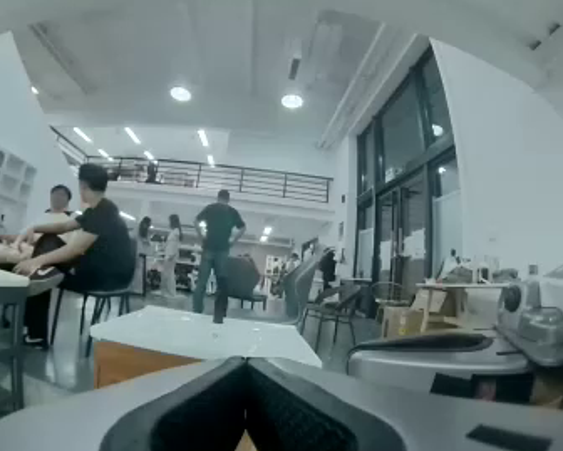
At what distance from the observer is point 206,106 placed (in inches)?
216.85

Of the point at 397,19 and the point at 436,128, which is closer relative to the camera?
the point at 397,19

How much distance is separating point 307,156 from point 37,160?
6049 mm

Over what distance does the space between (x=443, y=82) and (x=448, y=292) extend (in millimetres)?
2699

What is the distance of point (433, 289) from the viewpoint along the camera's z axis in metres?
2.326

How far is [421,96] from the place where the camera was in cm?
388.4

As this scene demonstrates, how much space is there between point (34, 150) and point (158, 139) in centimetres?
326.4

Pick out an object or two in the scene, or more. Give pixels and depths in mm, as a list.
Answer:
- cabinet (144, 364): 536 mm

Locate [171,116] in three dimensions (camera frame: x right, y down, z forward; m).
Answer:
(-2.662, -2.756, 5.644)

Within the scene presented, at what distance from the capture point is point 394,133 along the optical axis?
478.2cm

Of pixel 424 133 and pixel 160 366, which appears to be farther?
pixel 424 133

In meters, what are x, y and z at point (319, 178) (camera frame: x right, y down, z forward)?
(0.982, -1.210, 6.532)

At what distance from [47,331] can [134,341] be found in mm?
1198

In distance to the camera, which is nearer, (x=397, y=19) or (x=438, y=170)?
(x=397, y=19)

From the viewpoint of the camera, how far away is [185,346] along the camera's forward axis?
57.8cm

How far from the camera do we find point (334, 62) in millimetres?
4562

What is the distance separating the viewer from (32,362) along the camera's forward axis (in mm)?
852

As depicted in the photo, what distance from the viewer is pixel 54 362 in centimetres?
94.7
